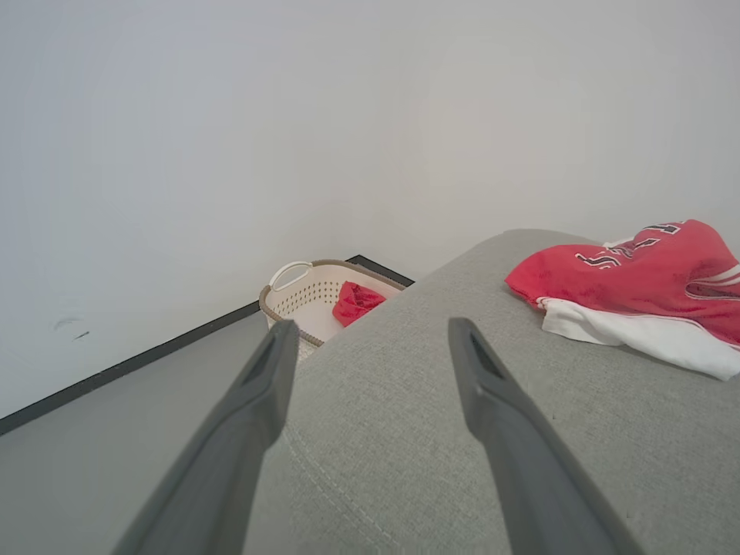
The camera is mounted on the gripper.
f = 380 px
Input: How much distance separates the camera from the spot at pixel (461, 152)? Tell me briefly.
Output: Its depth is about 77.7 centimetres.
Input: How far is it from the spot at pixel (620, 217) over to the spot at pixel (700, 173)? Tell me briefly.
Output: It's about 12.7 centimetres.
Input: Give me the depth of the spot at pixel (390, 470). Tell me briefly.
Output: That's 23.0 centimetres.
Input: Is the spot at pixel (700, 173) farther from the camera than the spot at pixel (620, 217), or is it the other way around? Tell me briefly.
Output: The spot at pixel (620, 217) is further.
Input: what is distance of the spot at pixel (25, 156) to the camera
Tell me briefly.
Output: About 56.2 centimetres from the camera.
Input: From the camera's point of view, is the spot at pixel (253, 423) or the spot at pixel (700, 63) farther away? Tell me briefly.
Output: The more distant is the spot at pixel (700, 63).
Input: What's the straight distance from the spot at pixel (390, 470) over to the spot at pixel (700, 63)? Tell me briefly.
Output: About 65.1 centimetres.
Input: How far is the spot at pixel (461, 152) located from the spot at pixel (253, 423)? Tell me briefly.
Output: About 78.8 centimetres, straight-line.
